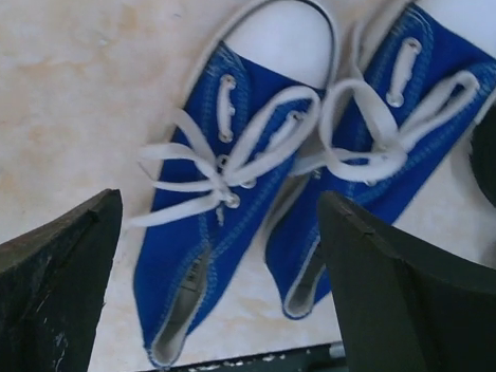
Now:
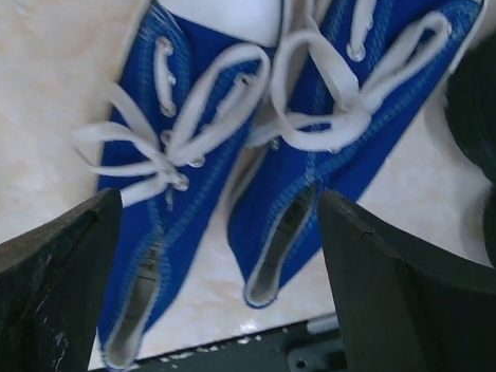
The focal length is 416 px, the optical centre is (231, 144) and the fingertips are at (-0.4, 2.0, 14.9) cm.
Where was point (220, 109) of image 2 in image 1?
[273, 140]
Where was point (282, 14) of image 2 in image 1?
[332, 62]
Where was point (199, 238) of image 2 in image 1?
[241, 254]
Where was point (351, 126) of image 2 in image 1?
[388, 162]
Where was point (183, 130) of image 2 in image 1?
[239, 155]
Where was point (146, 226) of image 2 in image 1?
[195, 239]
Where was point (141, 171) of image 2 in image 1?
[197, 188]
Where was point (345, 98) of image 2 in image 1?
[384, 138]
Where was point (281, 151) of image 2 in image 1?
[323, 181]
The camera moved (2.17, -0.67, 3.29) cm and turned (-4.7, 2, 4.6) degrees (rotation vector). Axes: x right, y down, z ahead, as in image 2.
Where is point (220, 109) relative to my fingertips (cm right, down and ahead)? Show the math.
In image 1: (273, 140)
Lens distortion: small
With the camera's turn undone = (273, 140) rotated by (4.7, -2, -4.6) degrees = (257, 103)
Disparity in x = 257 − 220 = 37 px
Pixels from centre = 257 − 231 = 26 px
Depth = (focal length × move right − pixels from centre × move ahead) / disparity = (416 × 2.17 − 26 × 3.29) / 37 = (902.72 − 85.54) / 37 = 817.18 / 37 = 22.1 cm
Right of the camera = (x − centre x) × depth / focal length = (220 − 231) × 22.1 / 416 = -0.6 cm
Down from the camera = (y − centre y) × depth / focal length = (109 − 144) × 22.1 / 416 = -1.9 cm
Offset = (right, down, depth) − fingertips = (-0.6, -1.9, 22.1) − (-0.4, 2.0, 14.9) = (-0.2, -3.9, 7.2) cm
Between the fingers? no
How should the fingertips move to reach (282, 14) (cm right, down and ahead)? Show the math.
In image 1: (332, 62)
Lens distortion: small
With the camera's turn undone = (332, 62) rotated by (4.7, -2, -4.6) degrees = (310, 19)
Disparity in x = 310 − 282 = 28 px
Pixels from centre = 310 − 231 = 79 px
Depth = (focal length × move right − pixels from centre × move ahead) / disparity = (416 × 2.17 − 79 × 3.29) / 28 = (902.72 − 259.91) / 28 = 642.81 / 28 = 23.0 cm
Right of the camera = (x − centre x) × depth / focal length = (282 − 231) × 23.0 / 416 = 2.8 cm
Down from the camera = (y − centre y) × depth / focal length = (14 − 144) × 23.0 / 416 = -7.2 cm
Offset = (right, down, depth) − fingertips = (2.8, -7.2, 23.0) − (-0.4, 2.0, 14.9) = (3.2, -9.2, 8.1) cm
Between the fingers? no
